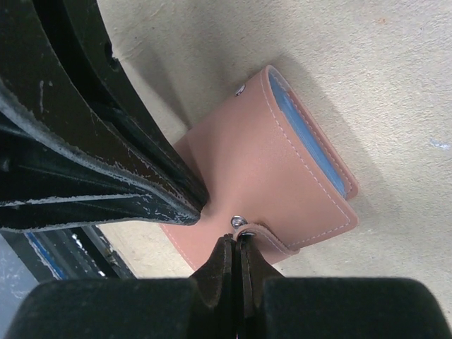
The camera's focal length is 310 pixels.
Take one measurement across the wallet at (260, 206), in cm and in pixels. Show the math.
True span ≈ 7.7 cm
Endpoints: (201, 121), (293, 254)
Apparent span = √((293 - 201)² + (254 - 121)²) = 162 px
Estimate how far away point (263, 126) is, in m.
0.125
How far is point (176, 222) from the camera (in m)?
0.146
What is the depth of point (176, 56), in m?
0.158
